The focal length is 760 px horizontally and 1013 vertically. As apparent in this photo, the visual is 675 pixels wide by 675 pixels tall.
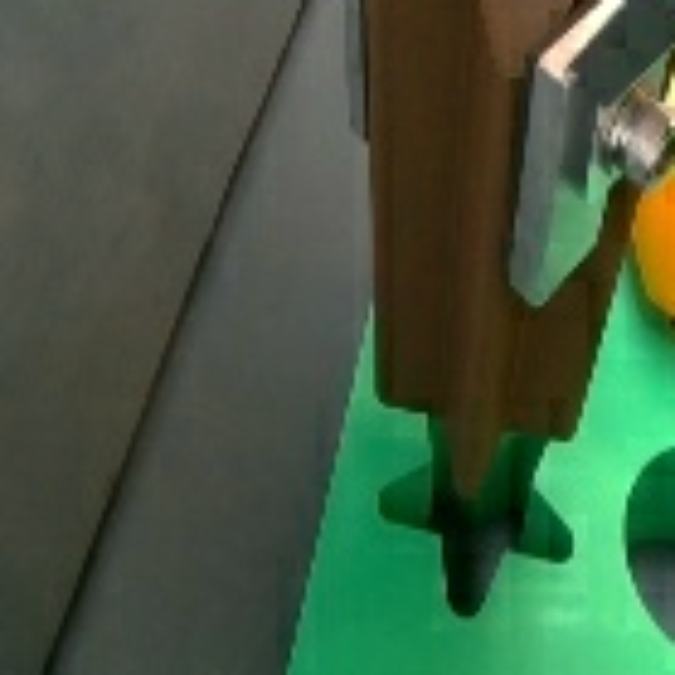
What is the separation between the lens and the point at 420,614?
0.676ft

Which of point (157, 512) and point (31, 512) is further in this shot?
point (157, 512)

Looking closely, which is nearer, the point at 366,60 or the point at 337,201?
the point at 366,60

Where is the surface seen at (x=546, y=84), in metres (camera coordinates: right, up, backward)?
(0.030, 0.027, -0.105)

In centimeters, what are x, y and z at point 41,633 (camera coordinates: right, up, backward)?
(-9.5, -7.2, -25.7)

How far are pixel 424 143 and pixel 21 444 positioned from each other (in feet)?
0.600

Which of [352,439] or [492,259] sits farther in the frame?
[352,439]

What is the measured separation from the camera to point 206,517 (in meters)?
0.282

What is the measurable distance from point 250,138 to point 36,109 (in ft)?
0.351

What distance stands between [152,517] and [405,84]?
0.190 metres

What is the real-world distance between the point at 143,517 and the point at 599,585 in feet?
0.534

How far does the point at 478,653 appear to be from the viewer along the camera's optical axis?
0.656 ft

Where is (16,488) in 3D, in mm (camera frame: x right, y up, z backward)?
(-104, -37, -260)

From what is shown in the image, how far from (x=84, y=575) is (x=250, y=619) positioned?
2.37 inches

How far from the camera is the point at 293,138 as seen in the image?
1.217 ft

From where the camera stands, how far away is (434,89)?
130 millimetres

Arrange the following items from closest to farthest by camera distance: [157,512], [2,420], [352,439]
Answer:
[352,439] < [2,420] < [157,512]

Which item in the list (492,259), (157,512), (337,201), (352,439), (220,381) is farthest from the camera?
(337,201)

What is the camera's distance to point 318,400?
0.988ft

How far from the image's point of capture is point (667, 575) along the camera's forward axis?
25.2cm

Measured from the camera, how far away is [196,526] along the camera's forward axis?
0.921 ft

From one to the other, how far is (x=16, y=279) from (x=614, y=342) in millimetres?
203

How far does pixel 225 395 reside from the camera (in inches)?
12.04
